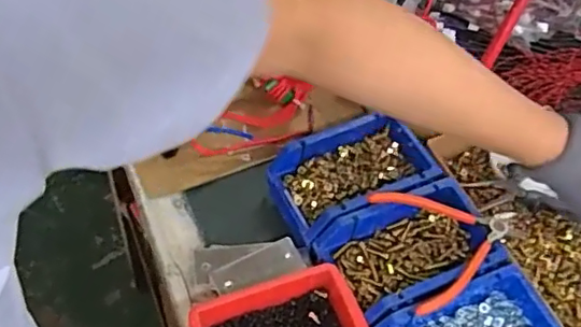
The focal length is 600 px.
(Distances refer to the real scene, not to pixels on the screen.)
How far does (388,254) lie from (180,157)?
263 millimetres

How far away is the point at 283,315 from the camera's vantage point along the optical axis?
587 millimetres

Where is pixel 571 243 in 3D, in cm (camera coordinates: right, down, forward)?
(29.7, 8.4, 64.0)

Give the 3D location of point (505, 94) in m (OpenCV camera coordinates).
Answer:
(0.144, -0.047, 0.402)

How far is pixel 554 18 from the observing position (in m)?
0.838

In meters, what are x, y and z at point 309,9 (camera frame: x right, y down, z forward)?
(0.012, -0.094, 0.359)

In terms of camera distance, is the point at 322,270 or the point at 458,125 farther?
the point at 322,270

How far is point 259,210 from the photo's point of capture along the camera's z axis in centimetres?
66.4

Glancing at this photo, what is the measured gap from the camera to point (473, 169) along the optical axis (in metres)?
0.699

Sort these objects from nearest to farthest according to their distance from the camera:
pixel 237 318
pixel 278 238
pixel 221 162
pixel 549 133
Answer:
pixel 549 133 → pixel 237 318 → pixel 278 238 → pixel 221 162

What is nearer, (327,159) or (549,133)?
(549,133)

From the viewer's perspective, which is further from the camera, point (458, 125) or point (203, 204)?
point (203, 204)

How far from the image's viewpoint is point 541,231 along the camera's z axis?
2.136 feet

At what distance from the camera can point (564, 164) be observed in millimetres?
416

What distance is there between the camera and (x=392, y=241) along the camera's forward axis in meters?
0.616

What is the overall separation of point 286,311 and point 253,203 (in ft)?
0.441

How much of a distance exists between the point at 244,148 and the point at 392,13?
357 mm

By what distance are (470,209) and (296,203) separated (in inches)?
7.02

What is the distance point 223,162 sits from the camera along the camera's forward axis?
2.303 ft

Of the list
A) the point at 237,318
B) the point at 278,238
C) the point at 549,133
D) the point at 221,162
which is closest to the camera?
the point at 549,133

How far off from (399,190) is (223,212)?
194 mm

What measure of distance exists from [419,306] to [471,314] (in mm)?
75

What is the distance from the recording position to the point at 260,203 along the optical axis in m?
0.670
